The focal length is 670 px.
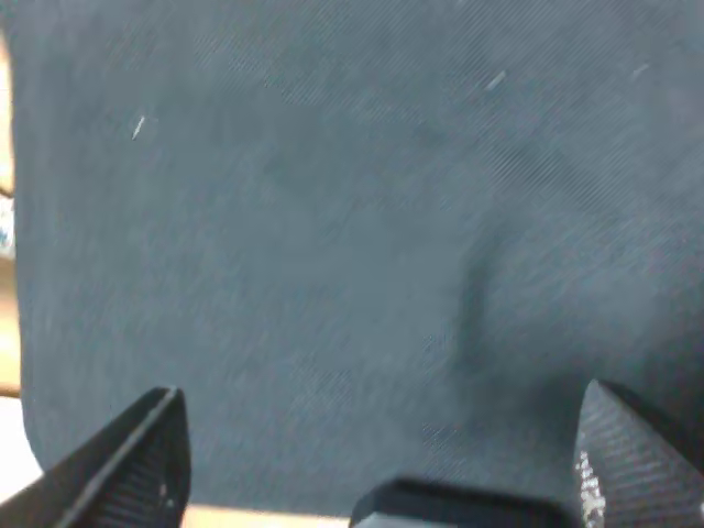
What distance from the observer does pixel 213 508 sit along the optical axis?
1.199ft

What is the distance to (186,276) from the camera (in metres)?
0.340

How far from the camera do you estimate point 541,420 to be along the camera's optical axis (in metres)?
0.325

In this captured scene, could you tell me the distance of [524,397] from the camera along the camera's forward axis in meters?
0.325

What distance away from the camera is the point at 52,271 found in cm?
35.0

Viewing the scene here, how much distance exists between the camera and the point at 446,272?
12.59 inches

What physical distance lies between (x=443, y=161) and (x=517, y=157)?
0.033m

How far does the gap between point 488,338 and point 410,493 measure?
3.37 inches

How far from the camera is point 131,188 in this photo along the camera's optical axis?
1.102 feet

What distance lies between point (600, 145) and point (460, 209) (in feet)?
0.220

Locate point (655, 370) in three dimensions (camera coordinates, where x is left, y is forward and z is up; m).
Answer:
(-0.138, 0.313, -0.047)

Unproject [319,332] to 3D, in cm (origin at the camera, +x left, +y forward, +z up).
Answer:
(1.9, 33.5, -3.3)

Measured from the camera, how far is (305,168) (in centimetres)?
32.2

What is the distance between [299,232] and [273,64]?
80mm

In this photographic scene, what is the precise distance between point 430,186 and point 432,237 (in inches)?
0.95

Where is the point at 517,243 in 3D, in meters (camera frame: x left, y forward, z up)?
(-0.075, 0.312, 0.011)

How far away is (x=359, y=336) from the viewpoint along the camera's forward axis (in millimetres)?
332

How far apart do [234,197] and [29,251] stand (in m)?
0.115
